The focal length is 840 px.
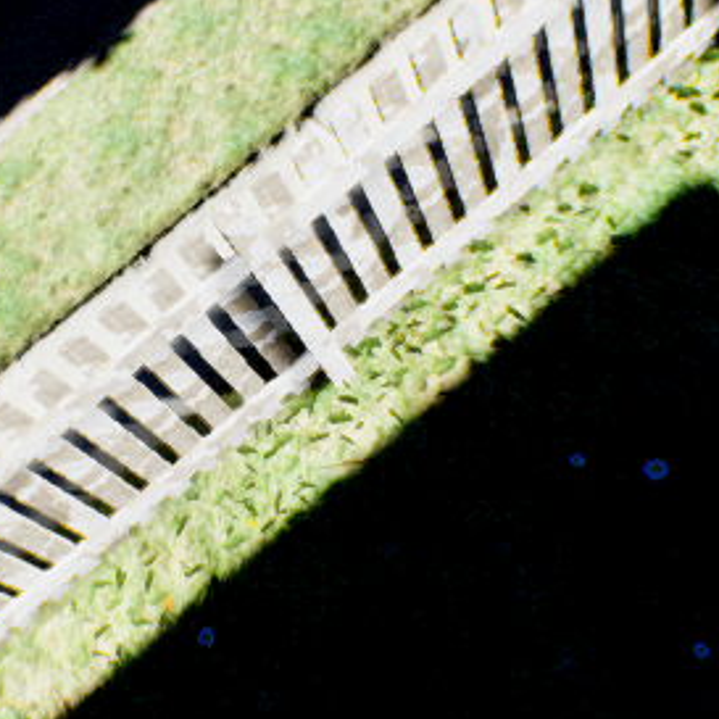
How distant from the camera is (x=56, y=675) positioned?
3.83 meters

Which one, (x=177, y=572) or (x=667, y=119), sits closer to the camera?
(x=177, y=572)

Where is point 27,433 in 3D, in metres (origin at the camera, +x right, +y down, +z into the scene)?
(-1.30, 0.29, 3.13)

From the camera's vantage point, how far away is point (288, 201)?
3258mm

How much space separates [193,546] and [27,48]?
188 inches

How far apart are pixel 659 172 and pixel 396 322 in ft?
4.54

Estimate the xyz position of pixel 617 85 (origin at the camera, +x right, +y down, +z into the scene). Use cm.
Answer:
(122, -134, 436)

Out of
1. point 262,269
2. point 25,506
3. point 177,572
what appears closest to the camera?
point 262,269

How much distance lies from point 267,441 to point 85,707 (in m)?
1.47

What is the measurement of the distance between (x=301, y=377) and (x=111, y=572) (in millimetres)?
1336

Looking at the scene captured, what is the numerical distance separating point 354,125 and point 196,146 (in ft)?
7.26

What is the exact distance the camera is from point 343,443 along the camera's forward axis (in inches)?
157

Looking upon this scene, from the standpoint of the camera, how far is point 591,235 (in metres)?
4.13

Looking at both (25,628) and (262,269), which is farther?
(25,628)

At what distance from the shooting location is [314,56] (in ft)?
17.0

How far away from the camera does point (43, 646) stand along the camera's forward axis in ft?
12.9

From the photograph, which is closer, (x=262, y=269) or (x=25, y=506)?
(x=262, y=269)

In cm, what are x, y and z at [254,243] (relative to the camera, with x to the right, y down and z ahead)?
(-41, -44, 315)

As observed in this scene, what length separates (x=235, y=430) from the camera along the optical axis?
154 inches

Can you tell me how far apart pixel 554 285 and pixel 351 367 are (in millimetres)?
992

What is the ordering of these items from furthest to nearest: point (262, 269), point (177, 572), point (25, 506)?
point (25, 506) > point (177, 572) > point (262, 269)

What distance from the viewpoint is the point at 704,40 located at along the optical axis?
166 inches

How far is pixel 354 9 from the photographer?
5282mm
